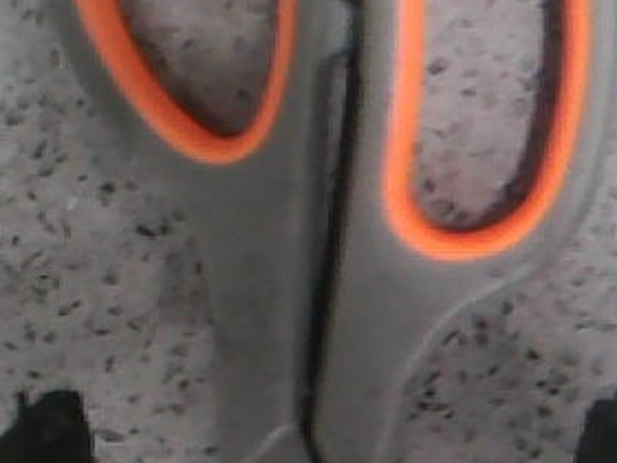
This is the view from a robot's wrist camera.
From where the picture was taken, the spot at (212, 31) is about 0.158 m away.
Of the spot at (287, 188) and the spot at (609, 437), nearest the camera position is the spot at (609, 437).
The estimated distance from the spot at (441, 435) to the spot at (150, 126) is 0.062 m.
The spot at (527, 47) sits 0.150 m from the camera.
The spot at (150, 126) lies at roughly 0.153 m from the camera.
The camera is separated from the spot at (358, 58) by 0.145 m.
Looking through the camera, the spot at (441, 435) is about 0.161 m away.
